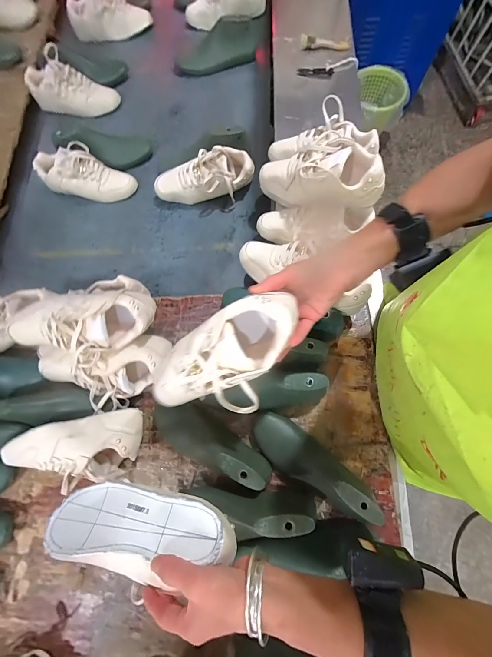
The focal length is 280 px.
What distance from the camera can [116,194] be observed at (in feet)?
2.436

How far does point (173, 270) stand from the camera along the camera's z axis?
69.6 centimetres

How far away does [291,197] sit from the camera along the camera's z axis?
59.0 centimetres

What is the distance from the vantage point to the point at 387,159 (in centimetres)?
149.8

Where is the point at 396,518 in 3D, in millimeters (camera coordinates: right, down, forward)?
(273, 343, 502)

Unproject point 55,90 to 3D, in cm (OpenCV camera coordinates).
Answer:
(-54.3, -67.7, 78.8)

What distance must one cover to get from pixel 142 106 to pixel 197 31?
1.091ft

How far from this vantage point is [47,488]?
0.543 meters

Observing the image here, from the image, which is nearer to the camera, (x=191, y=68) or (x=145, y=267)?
(x=145, y=267)

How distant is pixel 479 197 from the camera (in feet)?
0.995

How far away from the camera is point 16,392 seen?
0.570m

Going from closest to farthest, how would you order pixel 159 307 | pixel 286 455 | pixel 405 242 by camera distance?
pixel 405 242 < pixel 286 455 < pixel 159 307

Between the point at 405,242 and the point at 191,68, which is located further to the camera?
the point at 191,68

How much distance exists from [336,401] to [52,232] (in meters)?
0.829

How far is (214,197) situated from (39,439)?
64.8 centimetres

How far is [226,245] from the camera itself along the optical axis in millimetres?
704

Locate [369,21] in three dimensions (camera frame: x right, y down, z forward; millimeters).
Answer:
(559, -1388, 1255)

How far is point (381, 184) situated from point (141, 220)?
586 mm

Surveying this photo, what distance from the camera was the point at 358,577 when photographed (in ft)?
0.839

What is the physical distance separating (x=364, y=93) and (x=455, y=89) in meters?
0.562

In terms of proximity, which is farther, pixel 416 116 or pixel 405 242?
pixel 416 116

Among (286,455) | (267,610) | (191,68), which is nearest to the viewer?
(267,610)

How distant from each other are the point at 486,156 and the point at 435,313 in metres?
0.242
